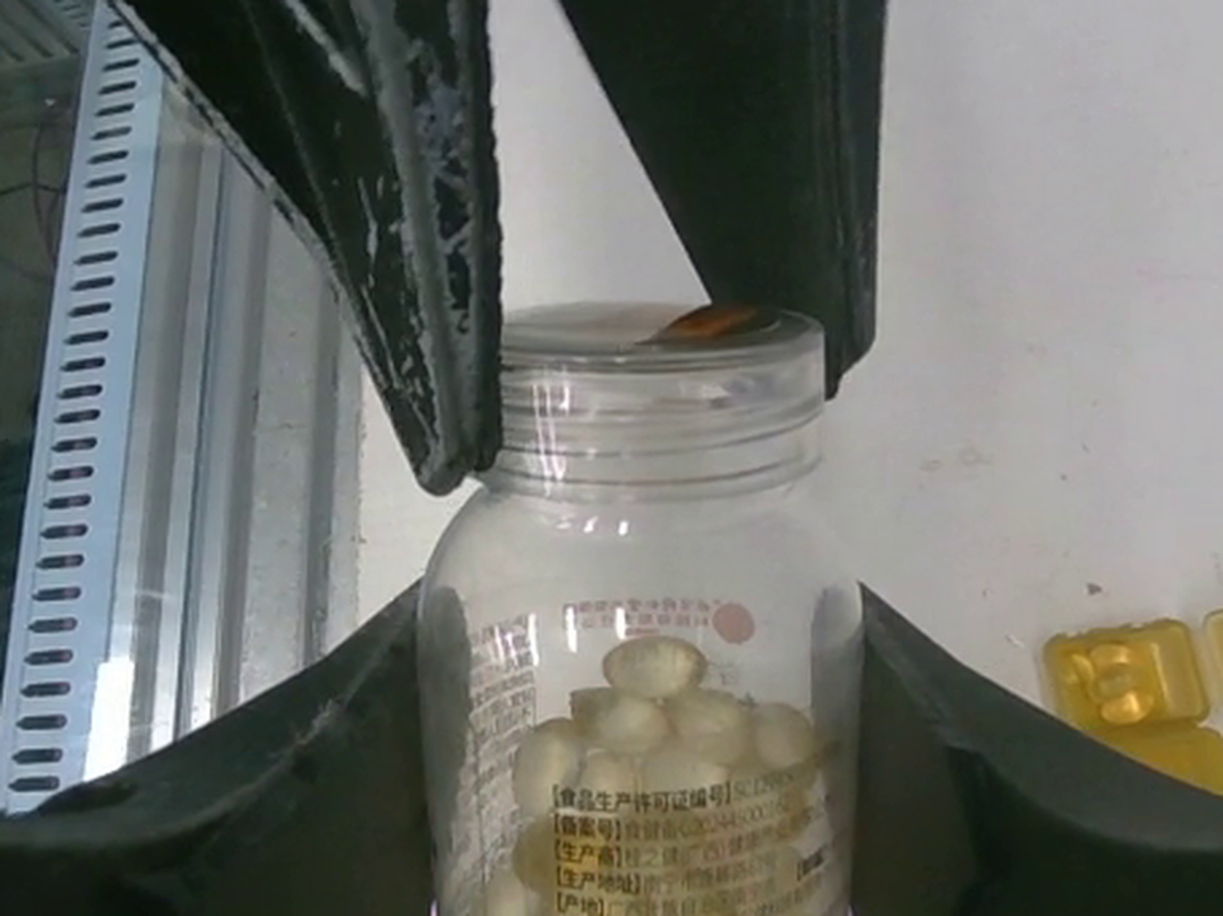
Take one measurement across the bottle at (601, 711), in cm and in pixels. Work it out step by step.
Actual size: about 4.7 cm
Opposite edges: (421, 711), (855, 711)
Apparent size = 855 - 421 = 434 px
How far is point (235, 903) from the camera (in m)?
0.067
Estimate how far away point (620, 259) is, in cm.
36.3
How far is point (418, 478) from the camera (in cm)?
10.5
